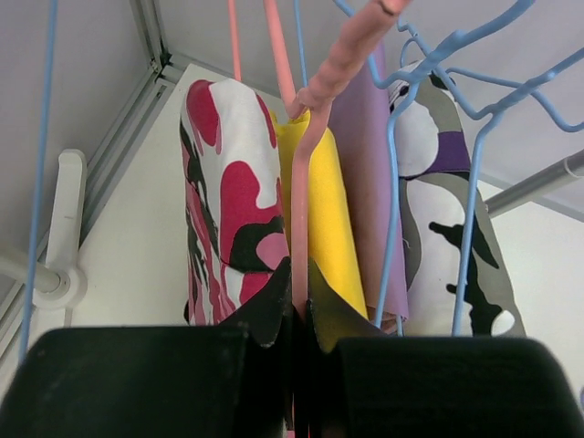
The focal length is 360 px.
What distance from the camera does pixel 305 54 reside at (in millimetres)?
513

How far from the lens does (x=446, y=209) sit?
0.955 ft

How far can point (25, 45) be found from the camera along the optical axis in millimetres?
356

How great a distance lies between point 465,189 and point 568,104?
309 mm

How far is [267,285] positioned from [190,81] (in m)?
0.554

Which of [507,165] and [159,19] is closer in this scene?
[159,19]

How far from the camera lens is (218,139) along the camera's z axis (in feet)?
0.558

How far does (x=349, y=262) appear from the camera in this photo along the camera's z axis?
26.7cm

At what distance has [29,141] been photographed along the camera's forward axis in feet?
1.364

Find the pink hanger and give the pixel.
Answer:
[339,62]

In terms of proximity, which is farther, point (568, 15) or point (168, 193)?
point (168, 193)

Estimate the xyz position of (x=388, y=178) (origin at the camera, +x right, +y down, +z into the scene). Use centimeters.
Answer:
(7.6, -3.4, 29.4)

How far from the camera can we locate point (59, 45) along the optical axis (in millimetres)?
401

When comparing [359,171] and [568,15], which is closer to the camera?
[359,171]

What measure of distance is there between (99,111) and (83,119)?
36mm

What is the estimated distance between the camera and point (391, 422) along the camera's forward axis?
0.096 ft

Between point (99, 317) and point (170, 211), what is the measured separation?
16.3 centimetres

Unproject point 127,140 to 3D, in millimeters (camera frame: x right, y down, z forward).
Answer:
(-264, -122, 552)
